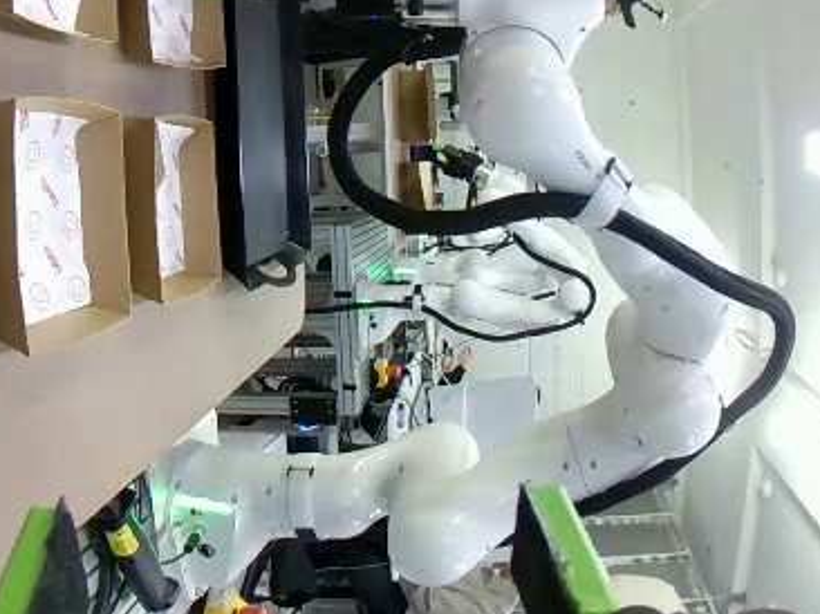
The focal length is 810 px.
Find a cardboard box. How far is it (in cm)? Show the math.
Position in the image: (101, 137)
Endpoints: (48, 100), (60, 346)
Apparent size = √((60 − 48)² + (346 − 100)²) = 246 px
Actual size ≈ 15.3 cm
Distance from the camera = focal length × actual size ÷ apparent size = 810 × 15.3 ÷ 246 = 50.4 cm
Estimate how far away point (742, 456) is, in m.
3.88
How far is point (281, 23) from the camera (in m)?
1.03
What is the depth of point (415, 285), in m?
2.81
